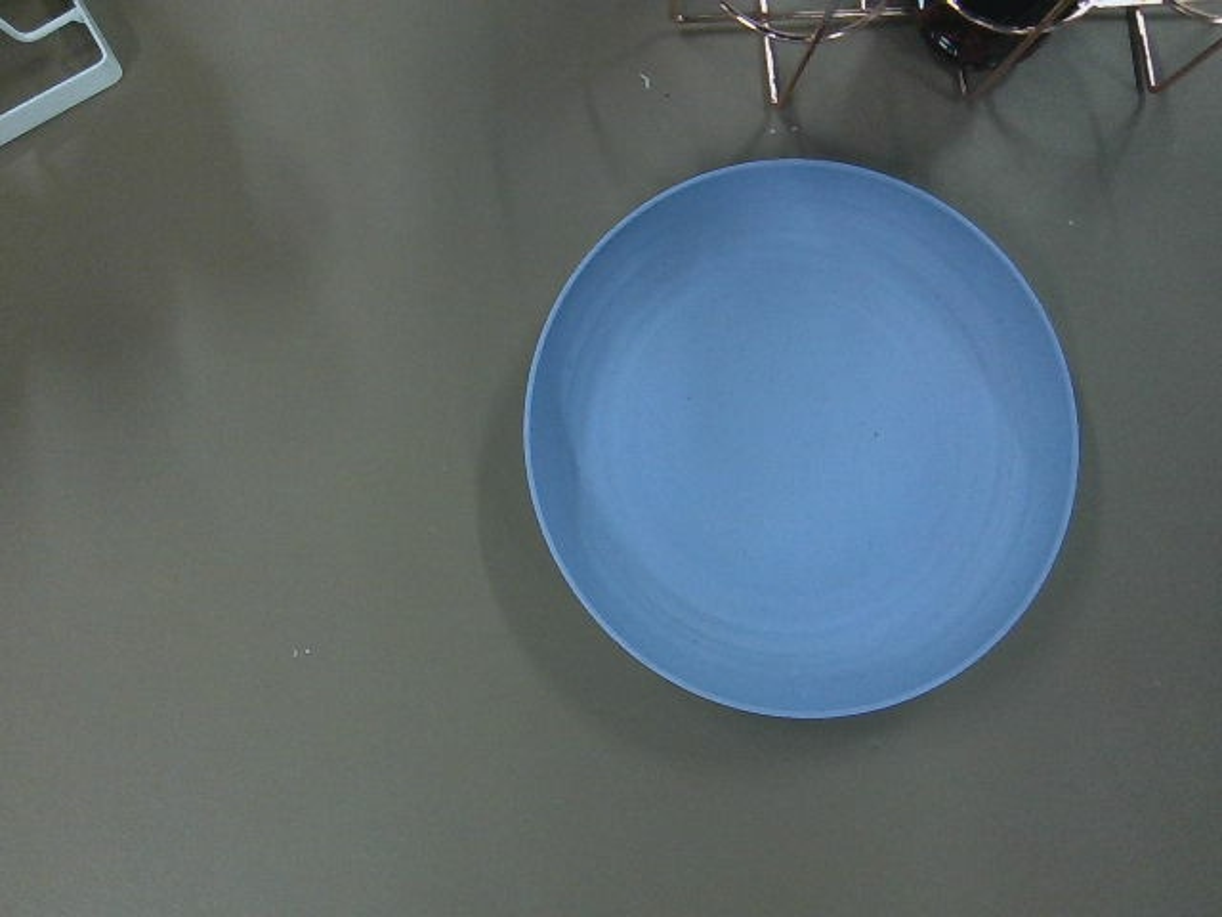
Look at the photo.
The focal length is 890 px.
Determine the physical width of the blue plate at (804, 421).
roughly 228 mm

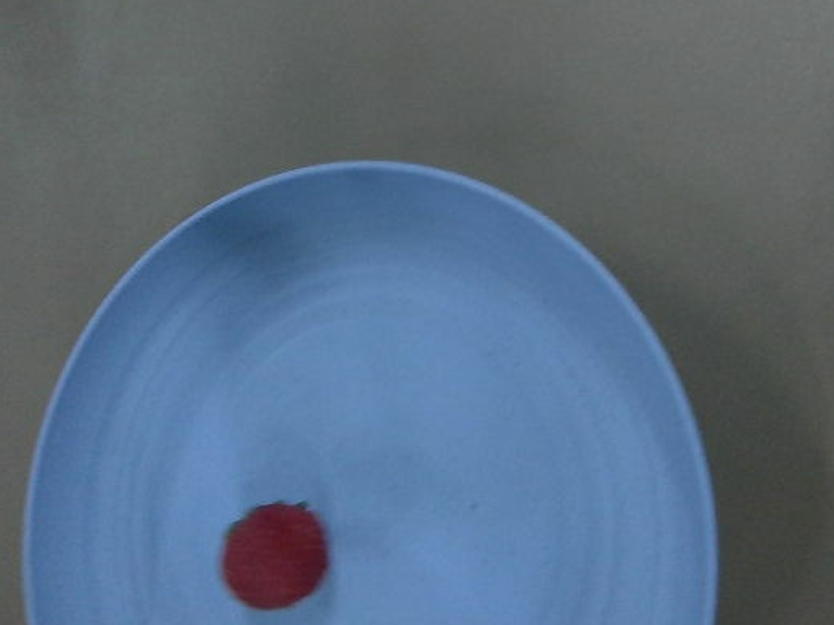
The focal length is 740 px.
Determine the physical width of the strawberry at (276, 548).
roughly 33 mm

